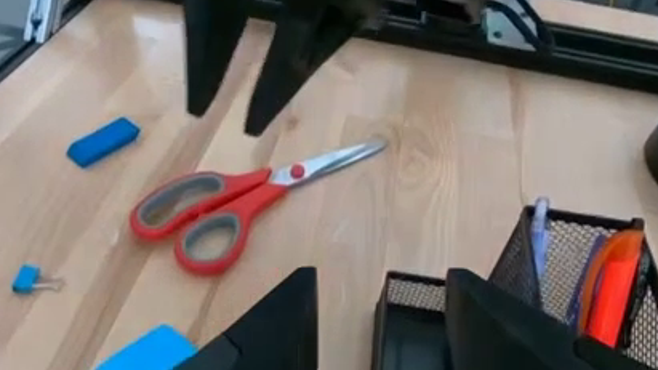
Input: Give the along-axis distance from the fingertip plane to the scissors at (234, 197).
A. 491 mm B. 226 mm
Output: B.
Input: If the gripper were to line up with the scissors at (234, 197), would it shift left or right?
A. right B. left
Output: B.
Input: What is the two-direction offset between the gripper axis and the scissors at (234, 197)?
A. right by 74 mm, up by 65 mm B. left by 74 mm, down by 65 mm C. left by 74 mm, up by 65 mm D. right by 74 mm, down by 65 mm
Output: B.
